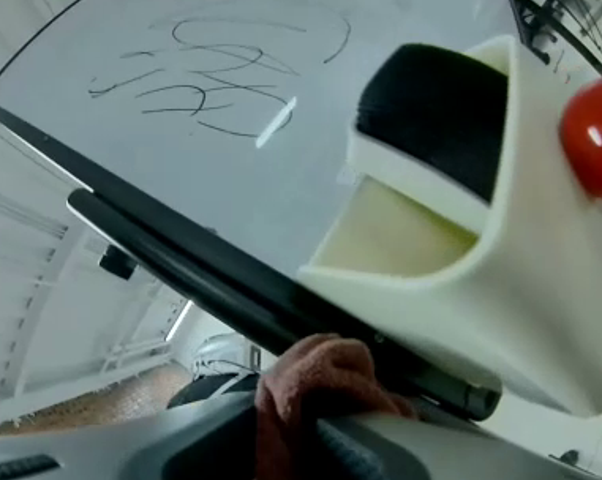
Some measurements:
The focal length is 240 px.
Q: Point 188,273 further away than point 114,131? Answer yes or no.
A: no
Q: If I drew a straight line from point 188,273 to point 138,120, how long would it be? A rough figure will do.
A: Straight line: 14 centimeters.
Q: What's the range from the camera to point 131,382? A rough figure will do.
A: Depth: 254 centimeters.
